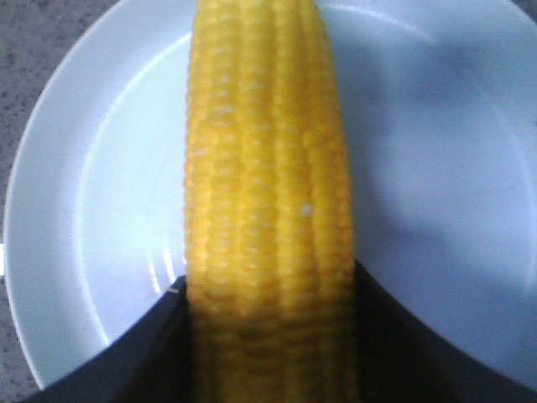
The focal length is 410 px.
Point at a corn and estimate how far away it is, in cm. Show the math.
Pixel: (269, 220)
Edge pixels: (185, 203), (350, 198)
Span in the image = sqrt((350 - 185)^2 + (203 - 198)^2) = 165 px
Physical span ≈ 4.1 cm
Depth = focal length * physical span / span in the image = 410 * 4.1 / 165 = 10.2 cm
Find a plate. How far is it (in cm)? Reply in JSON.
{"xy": [437, 77], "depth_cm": 13.2}
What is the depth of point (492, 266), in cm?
12.7
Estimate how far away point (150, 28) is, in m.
0.140
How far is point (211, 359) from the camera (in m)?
0.074
